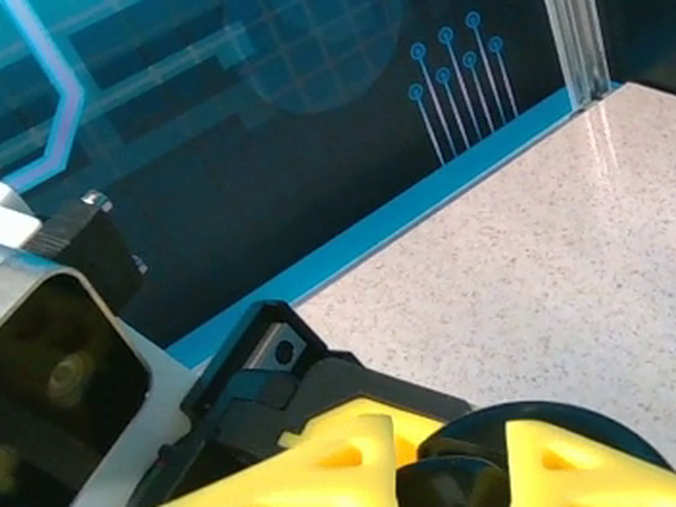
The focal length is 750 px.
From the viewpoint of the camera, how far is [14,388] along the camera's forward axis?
0.419ft

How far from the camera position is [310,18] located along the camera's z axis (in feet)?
2.305

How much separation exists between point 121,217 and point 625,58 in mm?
558

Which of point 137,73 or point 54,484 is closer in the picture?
point 54,484

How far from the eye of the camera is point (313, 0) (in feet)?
2.288

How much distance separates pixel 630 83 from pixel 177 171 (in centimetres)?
50.1

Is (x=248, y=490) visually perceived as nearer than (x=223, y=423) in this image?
Yes

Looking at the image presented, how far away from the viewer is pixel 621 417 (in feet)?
1.643

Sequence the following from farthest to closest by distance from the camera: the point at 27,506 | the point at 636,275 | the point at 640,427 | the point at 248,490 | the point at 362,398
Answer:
1. the point at 636,275
2. the point at 640,427
3. the point at 362,398
4. the point at 27,506
5. the point at 248,490

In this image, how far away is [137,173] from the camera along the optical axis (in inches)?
27.36

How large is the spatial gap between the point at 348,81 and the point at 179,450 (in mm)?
616

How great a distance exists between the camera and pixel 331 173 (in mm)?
781

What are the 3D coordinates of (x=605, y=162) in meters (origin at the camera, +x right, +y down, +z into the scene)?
(0.266, -0.090, 0.717)

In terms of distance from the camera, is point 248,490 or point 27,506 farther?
point 27,506

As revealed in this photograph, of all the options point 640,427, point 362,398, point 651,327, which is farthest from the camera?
point 651,327

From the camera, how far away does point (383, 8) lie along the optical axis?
0.729 metres

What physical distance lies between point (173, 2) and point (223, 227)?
21.8cm

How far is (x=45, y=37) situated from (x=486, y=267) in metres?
0.412

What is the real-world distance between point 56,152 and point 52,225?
1.790 feet

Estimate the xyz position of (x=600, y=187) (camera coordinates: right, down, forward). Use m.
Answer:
(0.249, -0.062, 0.690)

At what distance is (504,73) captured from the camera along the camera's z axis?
0.826 meters

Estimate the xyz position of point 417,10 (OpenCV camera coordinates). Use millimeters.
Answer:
(81, -248, 746)

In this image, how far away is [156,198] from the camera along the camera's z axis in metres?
0.713
